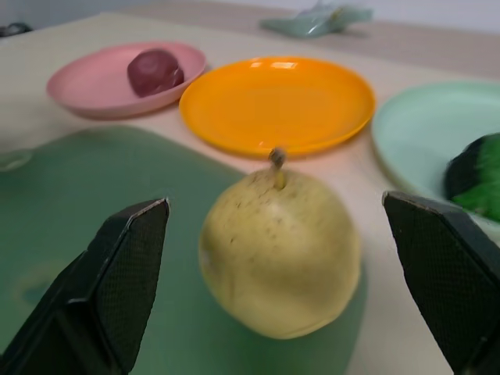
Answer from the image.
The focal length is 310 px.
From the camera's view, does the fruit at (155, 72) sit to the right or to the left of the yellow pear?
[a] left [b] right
[a] left

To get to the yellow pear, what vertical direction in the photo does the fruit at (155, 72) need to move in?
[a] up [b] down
[b] down

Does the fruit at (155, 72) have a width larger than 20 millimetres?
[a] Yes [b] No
[a] Yes

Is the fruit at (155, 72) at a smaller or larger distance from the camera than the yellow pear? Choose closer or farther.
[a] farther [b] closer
[a] farther

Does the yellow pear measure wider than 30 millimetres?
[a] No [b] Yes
[b] Yes

